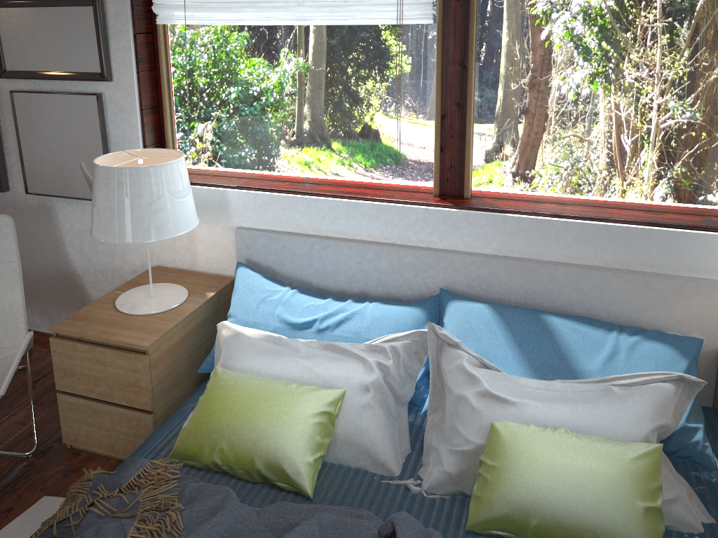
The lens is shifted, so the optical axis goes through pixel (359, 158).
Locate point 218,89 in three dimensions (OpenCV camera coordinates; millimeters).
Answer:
(-617, -302, 2685)

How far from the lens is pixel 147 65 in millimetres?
2705

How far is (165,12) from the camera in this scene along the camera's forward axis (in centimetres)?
264

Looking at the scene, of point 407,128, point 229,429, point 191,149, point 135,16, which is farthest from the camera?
point 191,149

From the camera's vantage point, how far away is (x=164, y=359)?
7.26 ft

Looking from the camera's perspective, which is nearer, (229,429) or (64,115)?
(229,429)

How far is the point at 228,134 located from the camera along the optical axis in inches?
107

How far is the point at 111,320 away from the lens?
2.29 meters

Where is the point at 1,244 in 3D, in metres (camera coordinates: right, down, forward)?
(-1.54, 0.37, 2.64)

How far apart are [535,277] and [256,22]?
1.48m

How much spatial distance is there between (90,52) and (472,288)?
74.6 inches

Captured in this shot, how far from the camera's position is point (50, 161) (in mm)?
2855

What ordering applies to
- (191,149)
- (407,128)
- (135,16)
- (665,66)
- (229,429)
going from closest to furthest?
1. (229,429)
2. (665,66)
3. (407,128)
4. (135,16)
5. (191,149)

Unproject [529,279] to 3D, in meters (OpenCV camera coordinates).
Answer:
(0.62, 0.44, 2.23)

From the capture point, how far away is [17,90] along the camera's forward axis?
284 cm

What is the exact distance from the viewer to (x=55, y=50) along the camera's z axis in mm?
2715

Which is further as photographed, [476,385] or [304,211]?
[304,211]

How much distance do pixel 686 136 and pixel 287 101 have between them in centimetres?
152

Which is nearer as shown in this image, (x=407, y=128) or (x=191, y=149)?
(x=407, y=128)

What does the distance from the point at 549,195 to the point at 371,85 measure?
0.81 m

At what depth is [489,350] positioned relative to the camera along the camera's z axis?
207cm

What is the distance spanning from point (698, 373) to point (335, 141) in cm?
157

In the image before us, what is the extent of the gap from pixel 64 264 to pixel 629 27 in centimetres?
273
